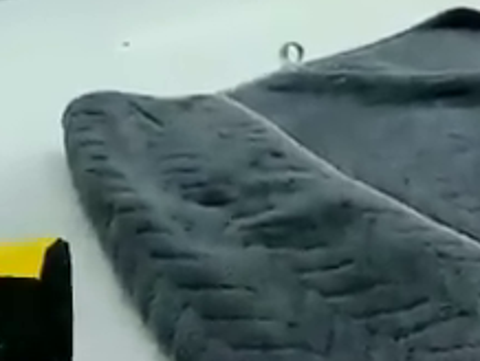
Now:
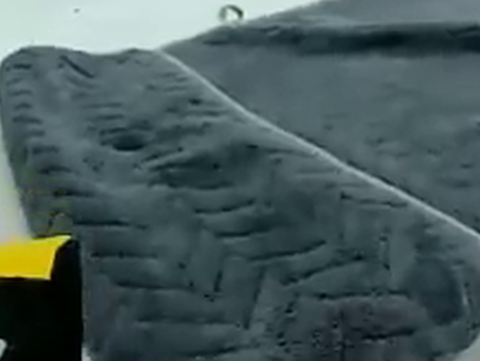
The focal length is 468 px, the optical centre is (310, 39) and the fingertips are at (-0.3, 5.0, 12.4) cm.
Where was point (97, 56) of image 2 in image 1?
[162, 100]
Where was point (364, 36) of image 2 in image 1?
[430, 86]
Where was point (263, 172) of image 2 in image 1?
[359, 231]
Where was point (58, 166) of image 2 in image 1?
[150, 226]
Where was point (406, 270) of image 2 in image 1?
out of view
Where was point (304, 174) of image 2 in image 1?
[401, 233]
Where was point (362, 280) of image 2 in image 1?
[466, 333]
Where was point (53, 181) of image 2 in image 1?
[148, 242]
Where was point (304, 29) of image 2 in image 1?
[369, 77]
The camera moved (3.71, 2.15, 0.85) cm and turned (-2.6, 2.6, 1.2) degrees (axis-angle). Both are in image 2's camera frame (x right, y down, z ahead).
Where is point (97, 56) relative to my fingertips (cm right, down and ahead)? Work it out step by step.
Same point in image 1: (162, 100)
Lens distortion: too large to triangulate
Depth by eye: about 32.3 cm
Right of the camera: about -15.8 cm
Down from the camera: about 1.3 cm
From the fingertips = (right, down, depth) - fingertips = (-15.8, 1.3, 32.3) - (-0.3, 5.0, 12.4) = (-15.5, -3.7, 19.9) cm
Would the fingertips close on that exact spot? no
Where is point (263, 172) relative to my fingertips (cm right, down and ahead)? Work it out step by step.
Same point in image 1: (359, 231)
Lens distortion: significant, but it mostly cancels in the depth
Corrected for the turn = (359, 231) rotated by (2.6, -2.6, -1.2) degrees = (341, 205)
Parallax in x = 341 - 263 = 78 px
Pixels from centre = 341 - 310 = 31 px
Depth = (focal length * move right - pixels from centre * move ahead) / parallax = (468 * 3.71 - 31 * 0.85) / 78 = (1736.28 - 26.35) / 78 = 1709.93 / 78 = 21.9 cm
Right of the camera: about -2.3 cm
Down from the camera: about 6.5 cm
From the fingertips = (right, down, depth) - fingertips = (-2.3, 6.5, 21.9) - (-0.3, 5.0, 12.4) = (-2.0, 1.5, 9.5) cm
Would the fingertips close on that exact spot? no
